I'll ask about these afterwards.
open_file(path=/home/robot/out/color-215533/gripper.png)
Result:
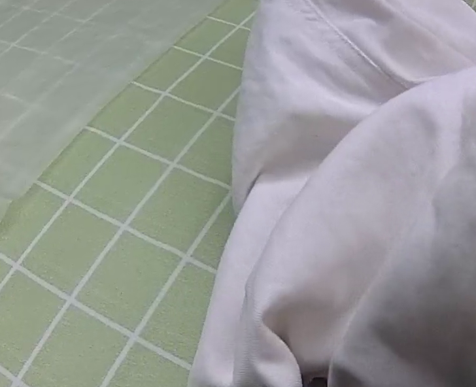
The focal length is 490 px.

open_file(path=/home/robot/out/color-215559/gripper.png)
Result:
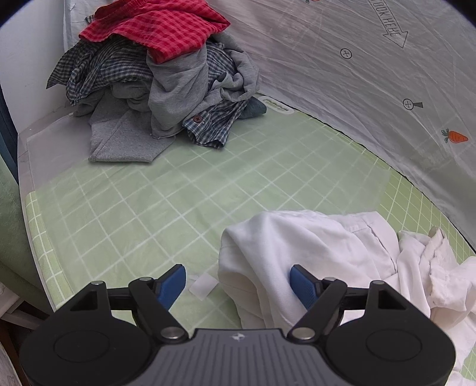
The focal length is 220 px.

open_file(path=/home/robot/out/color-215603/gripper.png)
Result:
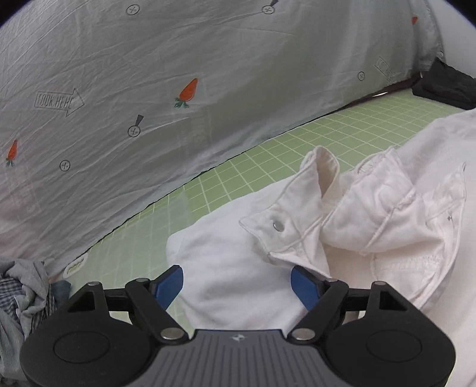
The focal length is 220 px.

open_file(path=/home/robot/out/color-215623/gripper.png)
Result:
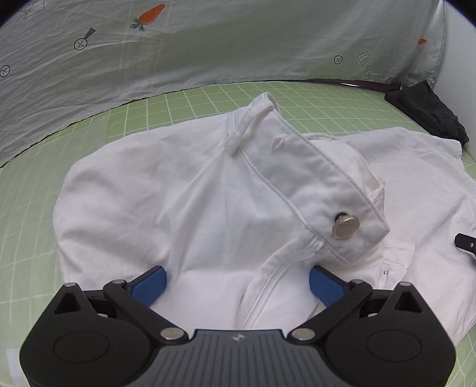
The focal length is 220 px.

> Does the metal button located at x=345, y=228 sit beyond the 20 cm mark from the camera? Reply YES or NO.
NO.
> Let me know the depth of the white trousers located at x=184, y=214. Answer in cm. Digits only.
14.2
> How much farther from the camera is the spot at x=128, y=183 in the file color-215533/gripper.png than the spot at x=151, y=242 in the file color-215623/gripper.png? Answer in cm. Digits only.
12.1
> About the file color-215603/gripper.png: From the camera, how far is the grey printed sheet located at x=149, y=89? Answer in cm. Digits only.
37.9
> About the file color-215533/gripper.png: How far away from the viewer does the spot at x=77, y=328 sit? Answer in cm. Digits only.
21.0
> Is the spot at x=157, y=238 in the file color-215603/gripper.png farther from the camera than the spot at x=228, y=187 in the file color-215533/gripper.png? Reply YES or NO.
YES.
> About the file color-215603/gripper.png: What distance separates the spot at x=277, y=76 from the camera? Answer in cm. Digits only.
42.0
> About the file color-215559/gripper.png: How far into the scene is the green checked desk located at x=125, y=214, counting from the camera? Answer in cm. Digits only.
26.7
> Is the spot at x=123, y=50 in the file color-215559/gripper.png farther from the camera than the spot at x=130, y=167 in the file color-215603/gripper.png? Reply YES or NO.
NO.
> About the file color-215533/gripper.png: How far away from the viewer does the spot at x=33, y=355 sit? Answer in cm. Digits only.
20.1
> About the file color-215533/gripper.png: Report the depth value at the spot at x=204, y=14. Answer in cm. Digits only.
36.8
